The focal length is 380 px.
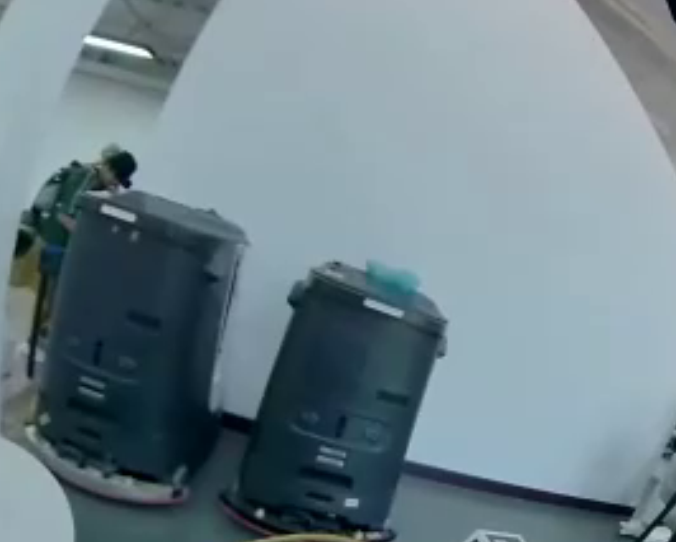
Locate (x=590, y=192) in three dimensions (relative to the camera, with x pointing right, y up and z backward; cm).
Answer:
(143.7, 54.6, -198.3)

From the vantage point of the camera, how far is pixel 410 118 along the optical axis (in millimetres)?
2019

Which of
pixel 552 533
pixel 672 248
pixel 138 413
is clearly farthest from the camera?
pixel 672 248

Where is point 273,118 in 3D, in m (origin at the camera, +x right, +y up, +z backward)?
(-0.347, 0.771, -2.059)

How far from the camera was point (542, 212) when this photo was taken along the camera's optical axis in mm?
2002

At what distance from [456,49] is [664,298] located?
6.778 ft

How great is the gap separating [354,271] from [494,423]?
137.3 centimetres

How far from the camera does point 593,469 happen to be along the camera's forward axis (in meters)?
2.032

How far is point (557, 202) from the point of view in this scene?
1998mm

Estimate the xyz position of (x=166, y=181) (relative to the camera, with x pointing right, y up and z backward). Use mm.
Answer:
(-886, 469, -2088)

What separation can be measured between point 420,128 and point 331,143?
1.506 feet

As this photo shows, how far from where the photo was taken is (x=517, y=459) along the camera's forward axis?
81.06 inches

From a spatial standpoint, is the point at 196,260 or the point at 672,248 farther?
the point at 672,248

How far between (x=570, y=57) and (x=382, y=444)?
2370 mm

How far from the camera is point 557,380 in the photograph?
2.032m

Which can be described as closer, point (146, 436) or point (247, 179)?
point (146, 436)

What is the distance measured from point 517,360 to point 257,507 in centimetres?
160.4

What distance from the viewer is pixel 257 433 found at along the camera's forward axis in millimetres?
1399

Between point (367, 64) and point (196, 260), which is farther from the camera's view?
point (367, 64)

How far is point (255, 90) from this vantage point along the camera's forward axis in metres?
2.059

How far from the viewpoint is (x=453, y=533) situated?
1.562 meters

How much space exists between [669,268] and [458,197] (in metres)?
1.570

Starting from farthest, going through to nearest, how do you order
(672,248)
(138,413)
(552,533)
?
(672,248)
(552,533)
(138,413)
